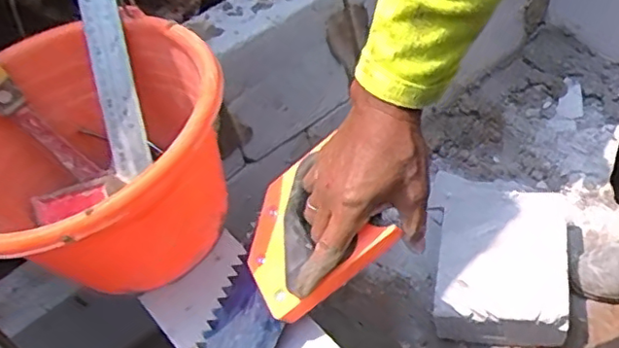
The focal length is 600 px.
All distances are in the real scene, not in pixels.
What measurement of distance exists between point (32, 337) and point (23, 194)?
14.30 inches

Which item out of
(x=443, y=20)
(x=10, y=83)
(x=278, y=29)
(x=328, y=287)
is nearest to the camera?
(x=443, y=20)

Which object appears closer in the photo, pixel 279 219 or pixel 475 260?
pixel 279 219

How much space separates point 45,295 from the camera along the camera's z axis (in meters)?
0.873

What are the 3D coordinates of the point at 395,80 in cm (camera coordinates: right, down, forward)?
(6.3, -6.8, 43.0)

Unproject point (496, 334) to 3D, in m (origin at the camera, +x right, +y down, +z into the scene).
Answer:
(0.293, 0.253, 0.907)

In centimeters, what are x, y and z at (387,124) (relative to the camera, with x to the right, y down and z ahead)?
(5.9, -3.7, 44.6)

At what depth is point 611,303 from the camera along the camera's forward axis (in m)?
0.916

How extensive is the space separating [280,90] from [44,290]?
0.419 meters

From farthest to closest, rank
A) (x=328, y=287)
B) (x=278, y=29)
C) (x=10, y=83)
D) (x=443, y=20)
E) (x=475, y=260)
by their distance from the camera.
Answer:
(x=475, y=260) > (x=278, y=29) > (x=10, y=83) > (x=328, y=287) > (x=443, y=20)

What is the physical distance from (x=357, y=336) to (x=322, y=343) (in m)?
0.495

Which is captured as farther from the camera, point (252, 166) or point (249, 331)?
point (252, 166)

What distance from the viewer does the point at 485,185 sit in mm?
1137

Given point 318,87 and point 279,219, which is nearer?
point 279,219

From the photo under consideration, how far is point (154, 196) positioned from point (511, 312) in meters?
0.597

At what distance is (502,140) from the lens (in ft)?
3.957

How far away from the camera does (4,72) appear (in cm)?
57.3

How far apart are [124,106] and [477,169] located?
0.783 meters

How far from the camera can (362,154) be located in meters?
0.453

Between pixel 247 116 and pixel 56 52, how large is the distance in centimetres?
32.8

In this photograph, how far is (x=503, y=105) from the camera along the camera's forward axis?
123.6 centimetres

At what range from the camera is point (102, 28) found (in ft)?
1.926

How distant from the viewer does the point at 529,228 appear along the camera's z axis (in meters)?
0.948
